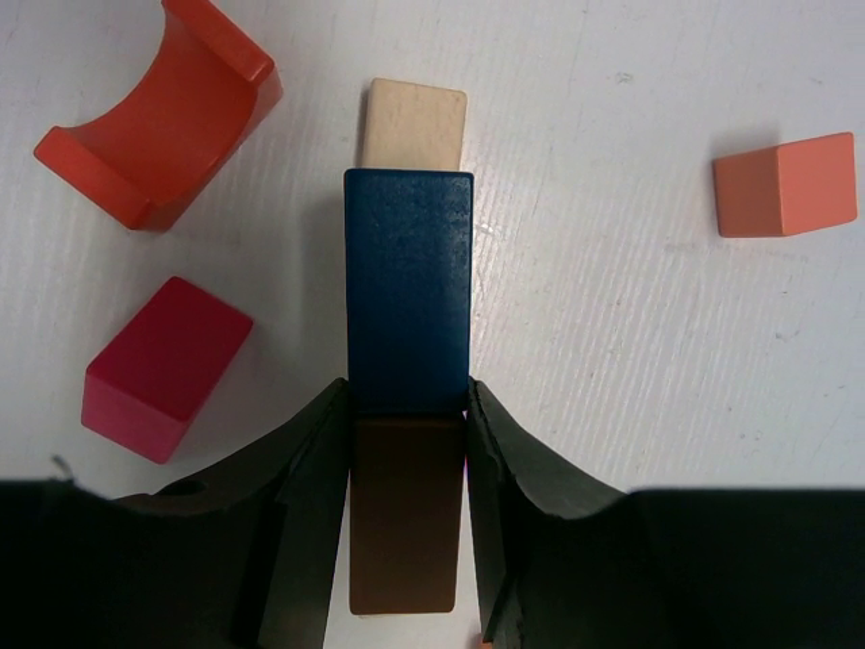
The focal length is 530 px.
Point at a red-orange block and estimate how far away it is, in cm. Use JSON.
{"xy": [794, 188], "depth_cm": 17.1}
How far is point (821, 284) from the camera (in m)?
0.213
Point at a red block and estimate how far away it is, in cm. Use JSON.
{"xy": [149, 384], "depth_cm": 14.7}
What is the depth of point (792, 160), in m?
0.170
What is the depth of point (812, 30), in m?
0.195
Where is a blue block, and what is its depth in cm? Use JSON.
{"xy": [407, 217], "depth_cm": 12.3}
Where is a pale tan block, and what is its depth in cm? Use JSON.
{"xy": [415, 122], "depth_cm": 16.1}
